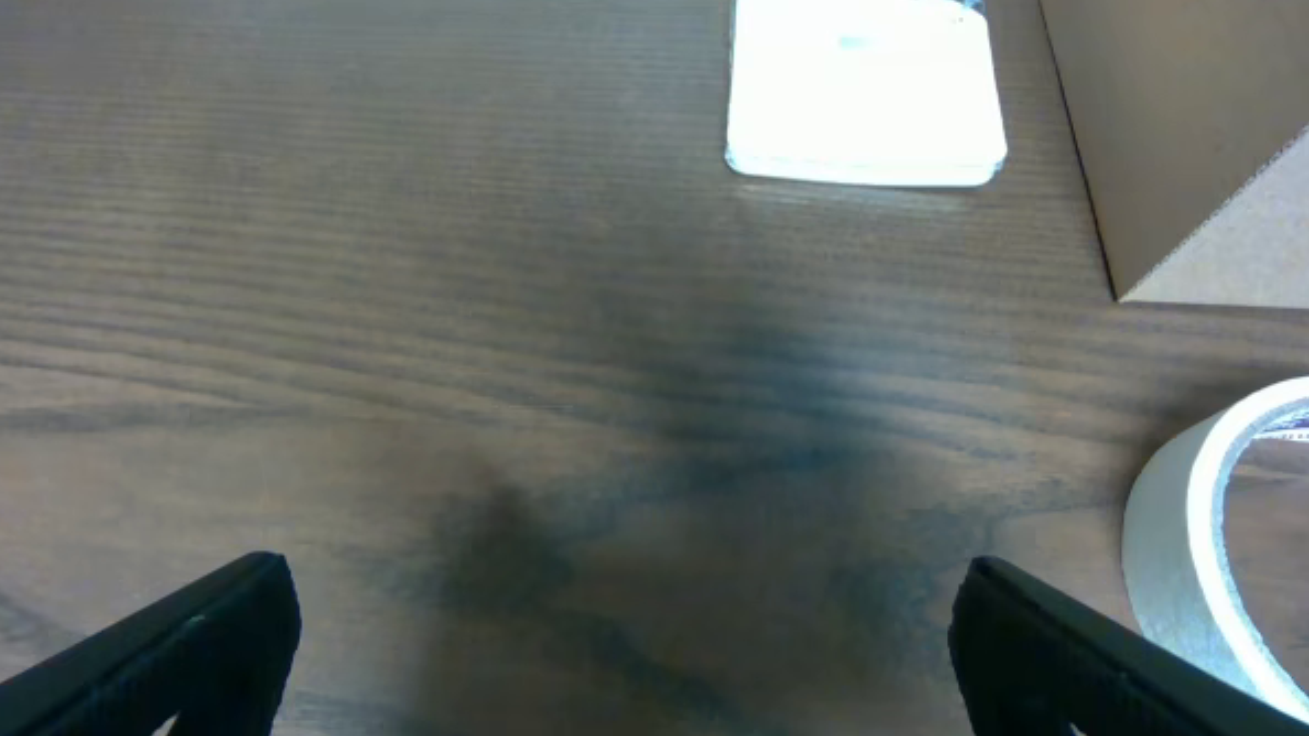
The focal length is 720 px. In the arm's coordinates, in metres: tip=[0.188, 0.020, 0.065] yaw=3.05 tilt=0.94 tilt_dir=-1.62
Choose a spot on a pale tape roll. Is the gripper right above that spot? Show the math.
Pale tape roll: at (1182, 593)
Spot straight below the gripper: (632, 647)
Offset right in the picture ~ 0.112 m
Offset up in the picture ~ 0.008 m
Picture right, in the arm's axes = (cos(yaw), sin(yaw)) = (cos(3.05), sin(3.05)) = (-0.996, 0.091)
Picture up, in the arm's axes = (-sin(yaw), cos(yaw)) = (-0.091, -0.996)
Move = offset right * picture right + offset up * picture up = 0.112 * (-0.996, 0.091) + 0.008 * (-0.091, -0.996) = (-0.112, 0.002) m
Target = tip + move = (0.188, 0.020) + (-0.112, 0.002) = (0.076, 0.022) m
Length of the move = sqrt((-0.112)**2 + 0.002**2) = 0.112 m
Lined up (within 0.02 m)? 0.112 >= 0.02, so no
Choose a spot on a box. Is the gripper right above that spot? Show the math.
Box: at (1182, 20)
Spot straight below the gripper: (632, 647)
Offset right in the picture ~ 0.138 m
Offset up in the picture ~ 0.139 m
Picture right, in the arm's axes = (cos(yaw), sin(yaw)) = (cos(3.05), sin(3.05)) = (-0.996, 0.091)
Picture up, in the arm's axes = (-sin(yaw), cos(yaw)) = (-0.091, -0.996)
Move = offset right * picture right + offset up * picture up = 0.138 * (-0.996, 0.091) + 0.139 * (-0.091, -0.996) = (-0.150, -0.126) m
Target = tip + move = (0.188, 0.020) + (-0.150, -0.126) = (0.038, -0.106) m
Length of the move = sqrt((-0.150)**2 + (-0.126)**2) = 0.196 m
Lined up (within 0.02 m)? 0.196 >= 0.02, so no
